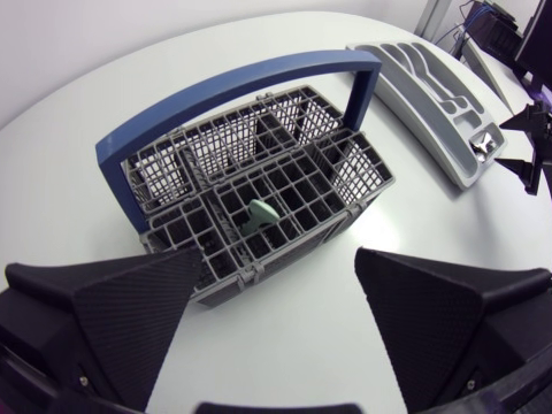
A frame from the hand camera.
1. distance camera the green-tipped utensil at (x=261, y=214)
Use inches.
roughly 7.3 in
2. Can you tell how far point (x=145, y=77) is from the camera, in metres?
roughly 0.429 m
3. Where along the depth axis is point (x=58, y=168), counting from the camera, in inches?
roughly 12.8 in
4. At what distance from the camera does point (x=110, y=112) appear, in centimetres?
roughly 38.4 cm
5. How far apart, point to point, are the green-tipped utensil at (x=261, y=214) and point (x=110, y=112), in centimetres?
roughly 39.3 cm
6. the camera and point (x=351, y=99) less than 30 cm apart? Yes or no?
yes
